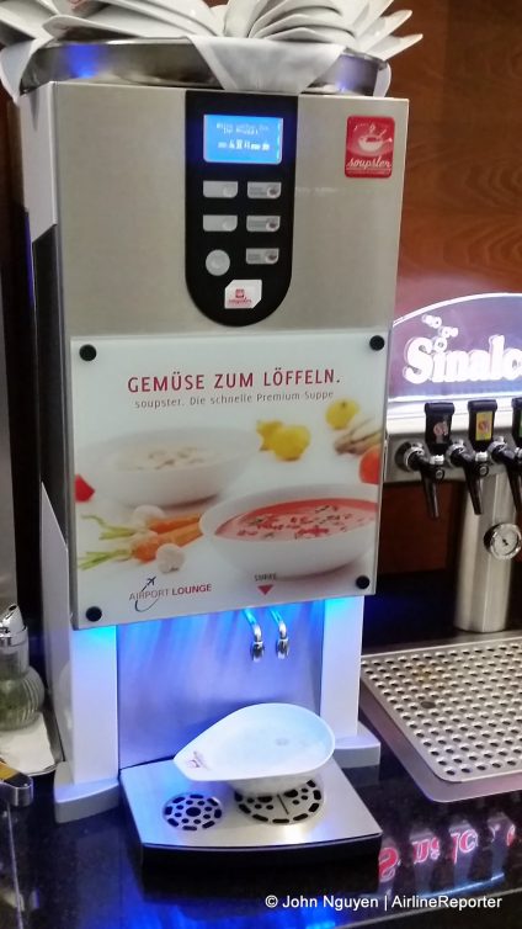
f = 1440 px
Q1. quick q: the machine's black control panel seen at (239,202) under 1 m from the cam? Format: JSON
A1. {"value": false}

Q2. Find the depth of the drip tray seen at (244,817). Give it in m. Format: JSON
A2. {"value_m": 1.48}

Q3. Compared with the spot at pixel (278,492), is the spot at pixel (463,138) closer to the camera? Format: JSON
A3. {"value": false}

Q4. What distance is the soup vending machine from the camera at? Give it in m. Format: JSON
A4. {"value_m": 1.45}

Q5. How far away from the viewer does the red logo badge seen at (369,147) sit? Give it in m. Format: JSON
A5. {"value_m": 1.43}

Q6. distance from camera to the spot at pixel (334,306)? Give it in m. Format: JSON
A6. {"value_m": 1.47}

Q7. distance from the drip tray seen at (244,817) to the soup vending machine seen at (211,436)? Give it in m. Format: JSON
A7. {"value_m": 0.39}

